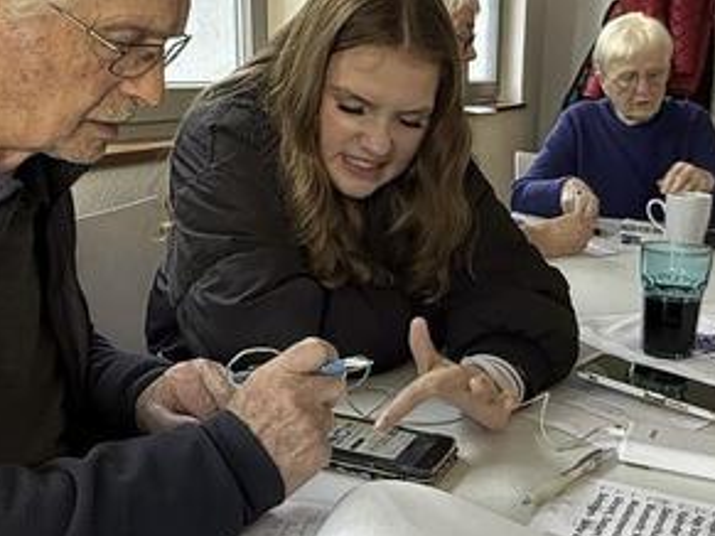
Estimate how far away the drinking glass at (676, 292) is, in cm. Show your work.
Edge pixels: (676, 242), (669, 360)
Actual span: about 16.5 cm
Span in pixels = sqrt((676 - 669)^2 + (360 - 242)^2) = 118 px
Focal length: about 900 px
Depth = focal length * actual span / span in pixels = 900 * 16.5 / 118 = 125.8 cm
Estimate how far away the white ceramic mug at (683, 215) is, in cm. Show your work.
Edge pixels: (646, 215), (712, 215)
Actual span: about 12.7 cm
Span in pixels = 712 - 646 = 66 px
Depth = focal length * actual span / span in pixels = 900 * 12.7 / 66 = 173.2 cm
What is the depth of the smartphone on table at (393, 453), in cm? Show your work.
Edge pixels: (331, 435), (456, 460)
Actual span: about 12.5 cm
Span in pixels = sqrt((456 - 331)^2 + (460 - 435)^2) = 127 px
Depth = focal length * actual span / span in pixels = 900 * 12.5 / 127 = 88.6 cm
